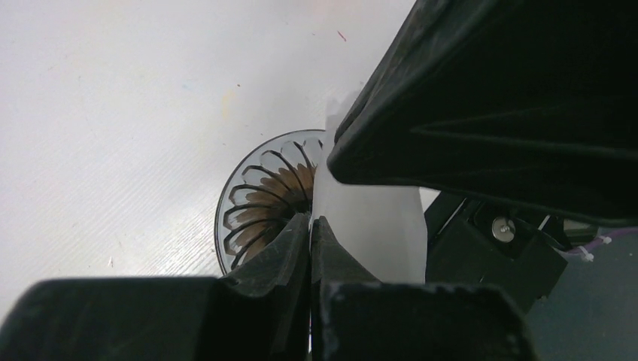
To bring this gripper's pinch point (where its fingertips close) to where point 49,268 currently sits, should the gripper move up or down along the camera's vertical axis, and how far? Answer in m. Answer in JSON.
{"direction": "down", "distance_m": 0.060}

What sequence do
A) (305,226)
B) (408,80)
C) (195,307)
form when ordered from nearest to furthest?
(195,307) → (408,80) → (305,226)

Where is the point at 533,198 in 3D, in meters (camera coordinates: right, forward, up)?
(0.052, 0.080, -0.004)

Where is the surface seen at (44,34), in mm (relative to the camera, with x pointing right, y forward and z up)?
(-285, 331, 153)

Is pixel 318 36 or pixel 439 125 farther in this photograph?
pixel 318 36

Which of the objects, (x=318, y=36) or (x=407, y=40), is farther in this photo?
(x=318, y=36)

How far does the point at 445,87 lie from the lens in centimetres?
6.7

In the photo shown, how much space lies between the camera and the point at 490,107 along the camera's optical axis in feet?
0.230

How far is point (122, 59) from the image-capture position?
1.115 ft

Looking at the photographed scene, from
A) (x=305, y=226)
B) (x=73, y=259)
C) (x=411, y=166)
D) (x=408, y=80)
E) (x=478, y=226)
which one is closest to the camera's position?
(x=408, y=80)

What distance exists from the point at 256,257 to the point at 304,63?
1.063ft

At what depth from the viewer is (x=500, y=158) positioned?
8.1cm

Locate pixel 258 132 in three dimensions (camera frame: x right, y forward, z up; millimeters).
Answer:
(-70, 350, 55)

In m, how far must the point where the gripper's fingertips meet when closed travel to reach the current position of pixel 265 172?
0.044

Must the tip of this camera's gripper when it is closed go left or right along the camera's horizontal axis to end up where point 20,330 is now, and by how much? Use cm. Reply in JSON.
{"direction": "left", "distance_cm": 2.5}

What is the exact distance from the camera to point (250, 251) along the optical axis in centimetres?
17.1

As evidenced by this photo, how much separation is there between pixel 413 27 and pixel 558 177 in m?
0.050

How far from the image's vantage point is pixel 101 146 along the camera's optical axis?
0.319m

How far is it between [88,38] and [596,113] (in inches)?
16.90

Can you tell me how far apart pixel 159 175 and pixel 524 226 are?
0.402 meters

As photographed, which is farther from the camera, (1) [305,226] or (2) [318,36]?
(2) [318,36]

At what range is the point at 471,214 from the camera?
0.375 metres

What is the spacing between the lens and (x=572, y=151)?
0.065m

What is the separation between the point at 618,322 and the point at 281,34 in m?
0.521

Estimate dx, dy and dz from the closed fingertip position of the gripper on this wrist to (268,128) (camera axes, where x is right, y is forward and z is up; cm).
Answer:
(-5.4, 20.4, 7.7)

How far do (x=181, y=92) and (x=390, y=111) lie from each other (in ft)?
1.065

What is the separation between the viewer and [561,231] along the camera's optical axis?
15.33 inches
